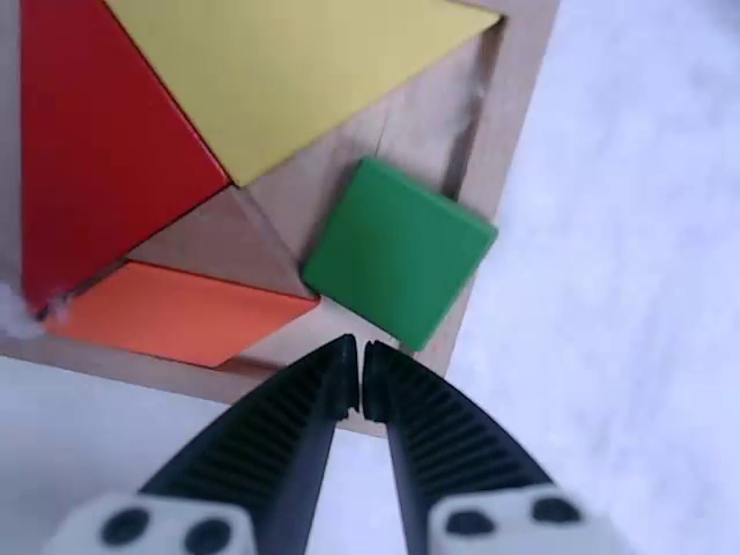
To bring the orange parallelogram horizontally closer to the yellow triangle @ <302, 68>, is moving it rightward in the image the wrong way?
no
In a horizontally flipped copy of this image, which side of the green square would the brown triangle @ <227, 238> be on, right or left?
right
If the two vertical halves of the frame changed places, would the orange parallelogram be found to the left of the centre line?
no
Gust hitting the red triangle @ <105, 152> on its outward-facing side: would it move left or right in the photo?
right
Hit the red triangle @ <105, 152> sideways toward the farthest side edge of the frame. Which way is that, left or right?
right
If the two vertical halves of the frame changed places, would the brown triangle @ <227, 238> be found to the right of the centre line?
yes
